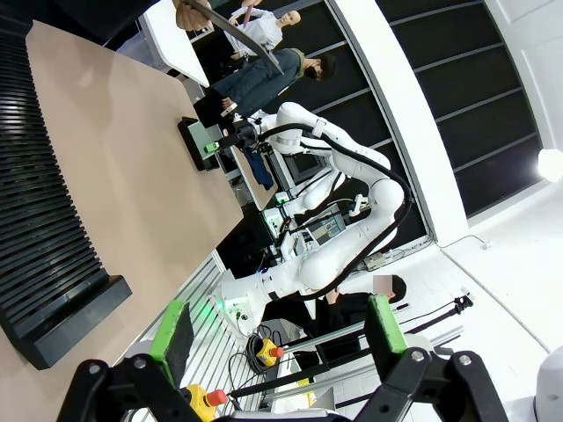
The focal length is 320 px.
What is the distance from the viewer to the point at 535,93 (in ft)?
12.881

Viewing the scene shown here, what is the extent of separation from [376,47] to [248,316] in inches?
174.74

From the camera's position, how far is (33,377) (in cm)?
22.2

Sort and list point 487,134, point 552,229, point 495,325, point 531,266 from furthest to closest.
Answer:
point 487,134
point 552,229
point 531,266
point 495,325

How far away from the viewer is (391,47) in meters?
4.094

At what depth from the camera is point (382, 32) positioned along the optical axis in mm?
4045

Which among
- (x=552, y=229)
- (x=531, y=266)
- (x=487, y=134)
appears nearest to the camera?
(x=531, y=266)

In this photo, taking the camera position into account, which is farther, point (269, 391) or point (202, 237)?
point (269, 391)

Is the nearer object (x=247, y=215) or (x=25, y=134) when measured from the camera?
(x=25, y=134)

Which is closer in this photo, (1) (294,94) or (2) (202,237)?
(2) (202,237)

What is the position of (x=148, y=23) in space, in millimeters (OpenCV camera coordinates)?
(-541, -783, 1052)

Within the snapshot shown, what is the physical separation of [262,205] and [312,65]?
1.216 metres

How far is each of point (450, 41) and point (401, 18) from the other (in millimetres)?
903

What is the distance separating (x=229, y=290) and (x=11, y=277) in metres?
0.847

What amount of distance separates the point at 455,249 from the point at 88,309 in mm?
5087

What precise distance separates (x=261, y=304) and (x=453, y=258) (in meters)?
4.156

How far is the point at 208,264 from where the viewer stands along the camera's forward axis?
1080 millimetres

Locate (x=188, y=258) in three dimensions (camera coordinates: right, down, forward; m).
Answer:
(-0.203, 0.093, 0.676)

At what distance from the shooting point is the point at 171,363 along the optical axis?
0.355 ft

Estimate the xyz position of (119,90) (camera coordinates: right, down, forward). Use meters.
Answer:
(-0.376, -0.289, 0.635)

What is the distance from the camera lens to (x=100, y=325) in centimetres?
35.6

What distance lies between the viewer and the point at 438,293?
372.2cm

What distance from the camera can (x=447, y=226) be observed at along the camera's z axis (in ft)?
15.300
